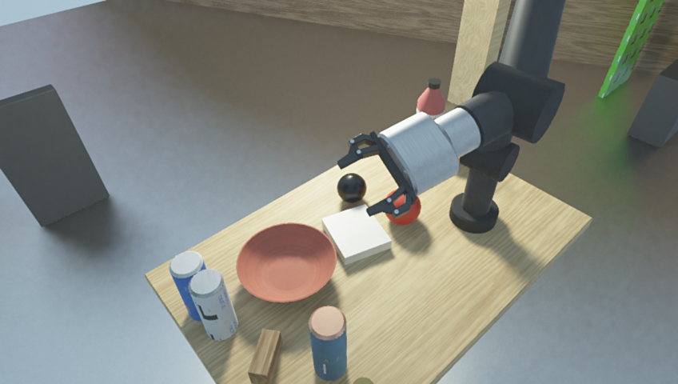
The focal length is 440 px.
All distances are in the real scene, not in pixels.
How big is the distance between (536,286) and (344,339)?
55.45 inches

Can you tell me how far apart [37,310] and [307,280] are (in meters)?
1.484

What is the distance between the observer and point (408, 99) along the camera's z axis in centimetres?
284.5

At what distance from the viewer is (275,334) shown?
70.1 cm

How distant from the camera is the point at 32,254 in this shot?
1936mm

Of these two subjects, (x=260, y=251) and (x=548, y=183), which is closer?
(x=260, y=251)

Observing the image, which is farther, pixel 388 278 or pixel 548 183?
pixel 548 183

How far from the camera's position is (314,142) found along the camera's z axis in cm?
251.3

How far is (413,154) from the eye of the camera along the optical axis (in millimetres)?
468

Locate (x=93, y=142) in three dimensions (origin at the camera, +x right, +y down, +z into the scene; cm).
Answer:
(-144.2, -29.3, 255.6)

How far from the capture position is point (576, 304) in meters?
1.701

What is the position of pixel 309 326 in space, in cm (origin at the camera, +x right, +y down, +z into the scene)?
(-4.1, 18.6, 60.6)

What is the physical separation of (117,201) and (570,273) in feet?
6.956

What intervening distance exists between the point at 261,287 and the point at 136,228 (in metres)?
1.481

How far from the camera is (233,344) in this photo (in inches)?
28.67

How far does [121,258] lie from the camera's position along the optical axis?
191.1 cm

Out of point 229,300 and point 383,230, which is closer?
point 229,300
